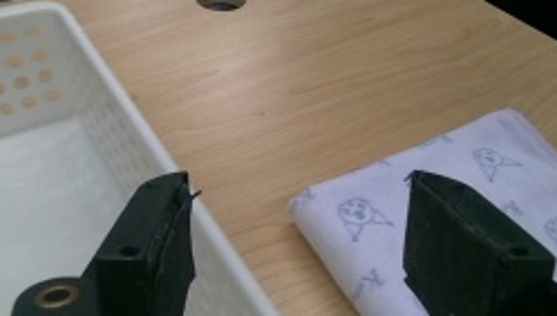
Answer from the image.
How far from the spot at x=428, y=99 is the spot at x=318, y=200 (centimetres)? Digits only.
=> 17.5
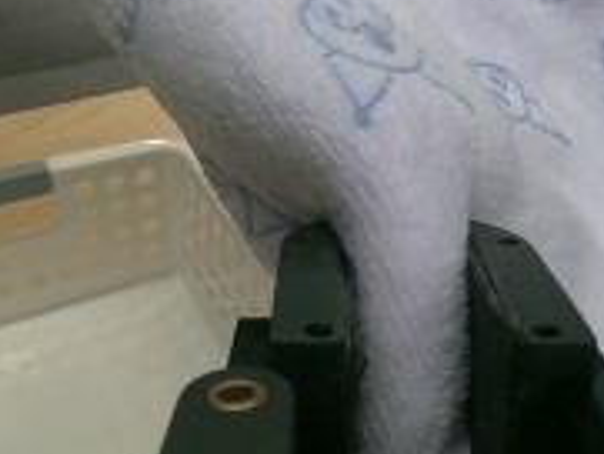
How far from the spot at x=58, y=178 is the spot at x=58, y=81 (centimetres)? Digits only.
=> 135.0
